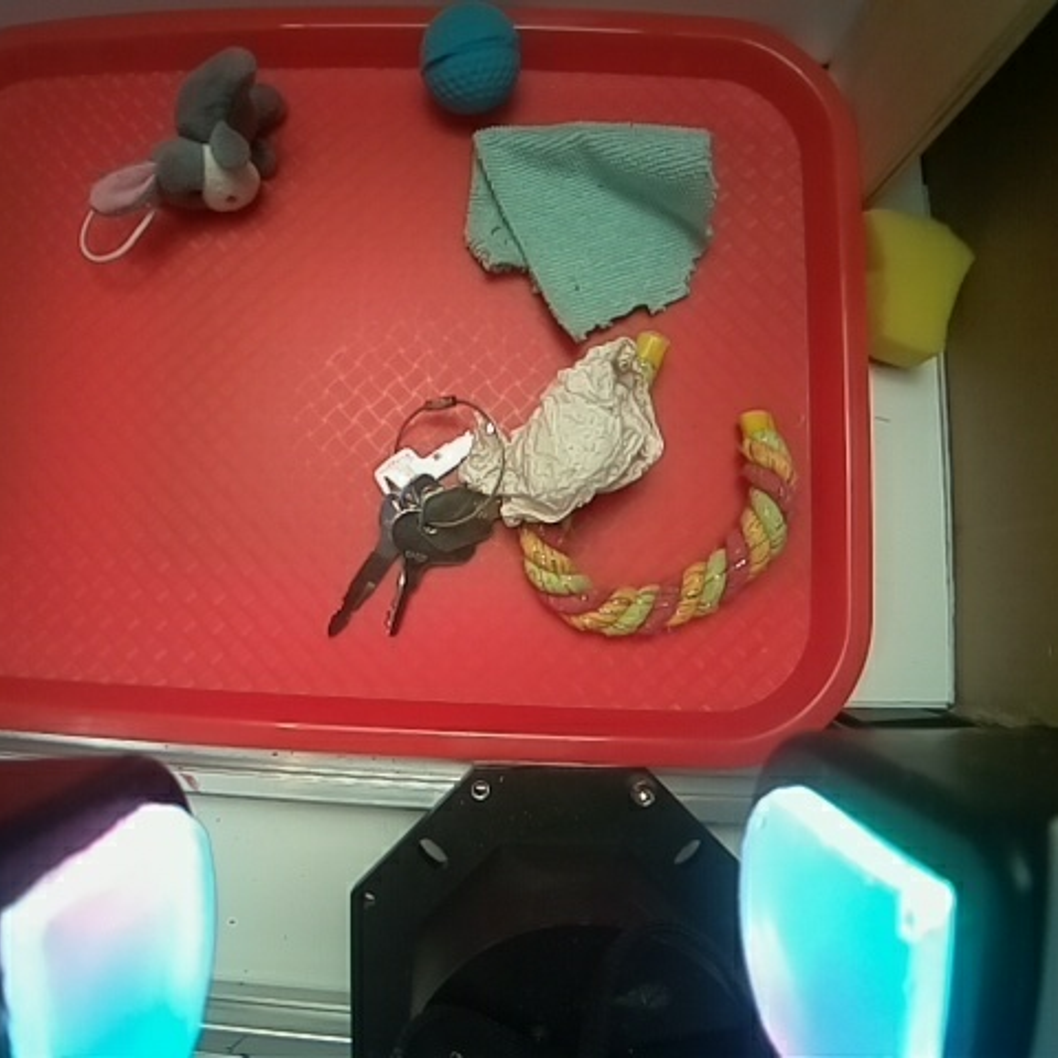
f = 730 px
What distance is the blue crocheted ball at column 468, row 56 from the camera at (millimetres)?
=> about 263mm
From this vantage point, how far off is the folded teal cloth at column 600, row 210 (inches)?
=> about 10.5in
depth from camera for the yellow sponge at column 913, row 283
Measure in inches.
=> about 10.1in
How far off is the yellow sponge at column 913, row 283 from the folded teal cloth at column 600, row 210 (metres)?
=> about 0.118m
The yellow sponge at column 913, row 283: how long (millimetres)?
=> about 56mm
